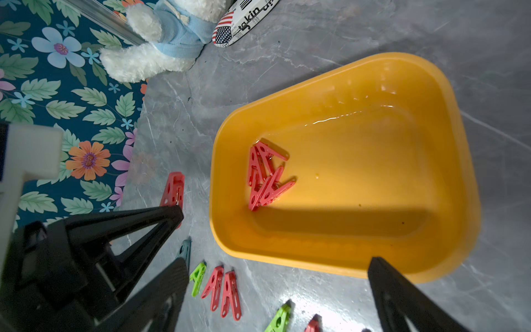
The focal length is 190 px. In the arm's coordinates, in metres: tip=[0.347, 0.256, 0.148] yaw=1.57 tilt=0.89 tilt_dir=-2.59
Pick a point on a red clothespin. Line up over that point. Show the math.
Red clothespin: pixel (213, 287)
Where the gripper would land: (338, 241)
Error right in the picture ≈ -0.191 m
Error up in the picture ≈ -0.074 m
Picture right, in the arm's axes = (cos(yaw), sin(yaw)) = (cos(1.57), sin(1.57)) = (0.001, 1.000)
Picture up, in the arm's axes = (-sin(yaw), cos(yaw)) = (-1.000, 0.001)
Move = error right × picture right + error up × picture up = -0.191 × (0.001, 1.000) + (-0.074) × (-1.000, 0.001) = (0.074, -0.191) m
Goal = tip + move = (0.347, 0.256) + (0.074, -0.191) = (0.421, 0.065) m
Length of the move = √(0.074² + (-0.191)²) = 0.205 m
Lined up already (within 0.02 m)? 0.205 ≥ 0.02, so no
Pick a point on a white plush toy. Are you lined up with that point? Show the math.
White plush toy: pixel (176, 26)
Where the gripper would land: (338, 241)
Error right in the picture ≈ -0.248 m
Error up in the picture ≈ 0.343 m
Picture right, in the arm's axes = (cos(yaw), sin(yaw)) = (cos(1.57), sin(1.57)) = (0.001, 1.000)
Picture up, in the arm's axes = (-sin(yaw), cos(yaw)) = (-1.000, 0.001)
Move = error right × picture right + error up × picture up = -0.248 × (0.001, 1.000) + 0.343 × (-1.000, 0.001) = (-0.343, -0.248) m
Goal = tip + move = (0.347, 0.256) + (-0.343, -0.248) = (0.004, 0.008) m
Length of the move = √((-0.343)² + (-0.248)²) = 0.423 m
Lined up (within 0.02 m)? 0.423 ≥ 0.02, so no
